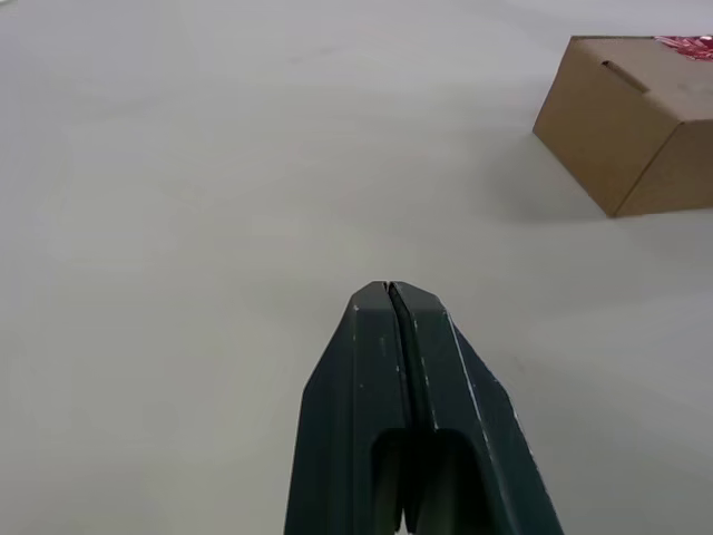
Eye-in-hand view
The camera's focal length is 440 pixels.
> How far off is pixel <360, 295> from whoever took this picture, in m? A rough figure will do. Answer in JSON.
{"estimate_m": 0.08}
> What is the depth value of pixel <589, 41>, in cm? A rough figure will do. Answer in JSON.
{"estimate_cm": 24}
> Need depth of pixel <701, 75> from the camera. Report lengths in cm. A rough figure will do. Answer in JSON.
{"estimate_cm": 22}
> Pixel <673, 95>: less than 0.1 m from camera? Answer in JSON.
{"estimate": false}
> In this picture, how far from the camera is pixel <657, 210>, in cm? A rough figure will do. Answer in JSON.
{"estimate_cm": 23}
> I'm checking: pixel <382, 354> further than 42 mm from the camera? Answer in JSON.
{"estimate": true}
